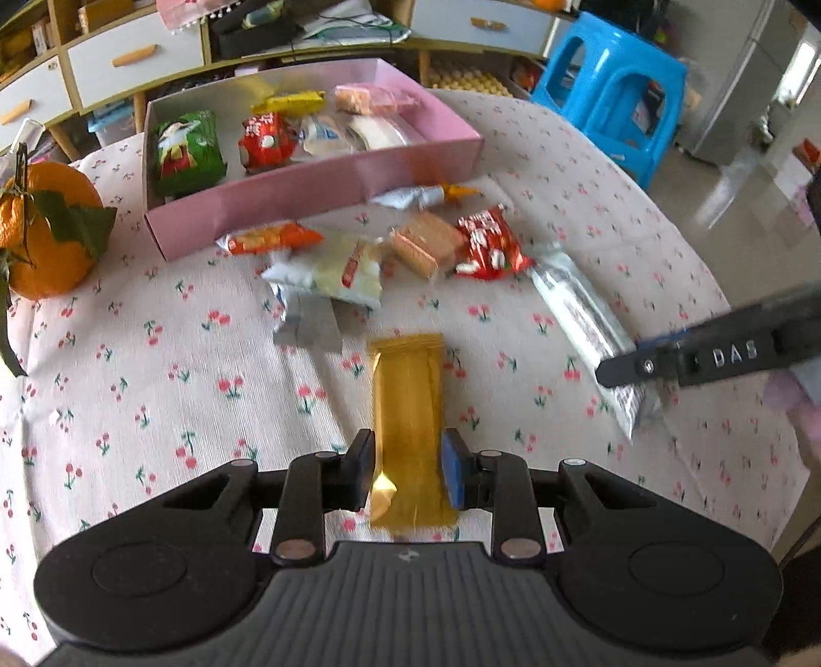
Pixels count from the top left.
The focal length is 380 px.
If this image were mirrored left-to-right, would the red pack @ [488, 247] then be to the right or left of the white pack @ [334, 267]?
left
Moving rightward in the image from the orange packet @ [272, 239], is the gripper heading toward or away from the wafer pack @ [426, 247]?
toward
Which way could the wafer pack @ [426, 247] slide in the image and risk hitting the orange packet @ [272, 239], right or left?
left
